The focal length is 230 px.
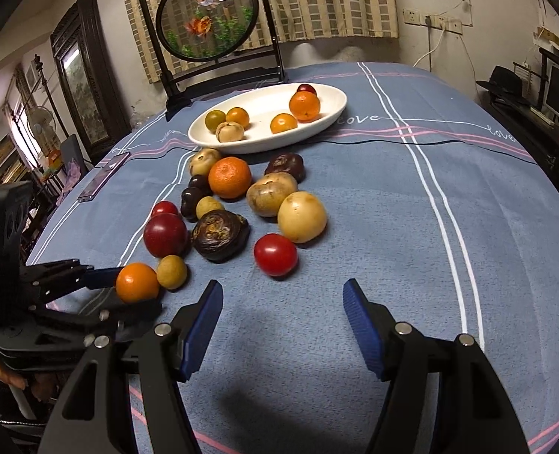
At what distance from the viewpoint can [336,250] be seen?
164mm

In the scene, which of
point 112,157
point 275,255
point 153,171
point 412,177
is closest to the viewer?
point 275,255

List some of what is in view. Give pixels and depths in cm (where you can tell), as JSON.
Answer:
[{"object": "round framed goldfish screen", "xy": [209, 21]}, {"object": "red tomato", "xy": [275, 254], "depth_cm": 14.9}, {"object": "phone", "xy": [104, 177], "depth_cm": 38.2}, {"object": "white plate", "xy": [265, 104], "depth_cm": 40.0}, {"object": "orange fruit", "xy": [137, 282], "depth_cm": 14.7}]

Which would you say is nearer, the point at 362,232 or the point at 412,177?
the point at 362,232

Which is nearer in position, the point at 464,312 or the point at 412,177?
the point at 464,312

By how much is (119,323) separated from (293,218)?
141mm

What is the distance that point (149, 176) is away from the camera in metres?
0.323

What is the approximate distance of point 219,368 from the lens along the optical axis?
0.119 m

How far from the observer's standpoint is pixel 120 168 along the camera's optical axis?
0.394m

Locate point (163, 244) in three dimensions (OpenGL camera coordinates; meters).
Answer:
(-0.096, -0.015, -0.174)

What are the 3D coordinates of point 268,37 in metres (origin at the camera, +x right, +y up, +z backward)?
(-0.055, 0.878, -0.805)

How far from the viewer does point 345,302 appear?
0.116 meters

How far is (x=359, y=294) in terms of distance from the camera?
102 mm

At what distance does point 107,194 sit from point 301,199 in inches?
14.70

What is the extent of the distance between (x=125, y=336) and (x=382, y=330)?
15.2 cm

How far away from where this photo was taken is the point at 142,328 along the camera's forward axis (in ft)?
0.443

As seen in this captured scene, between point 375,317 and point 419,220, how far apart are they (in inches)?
4.51

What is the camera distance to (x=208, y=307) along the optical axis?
3.78 inches
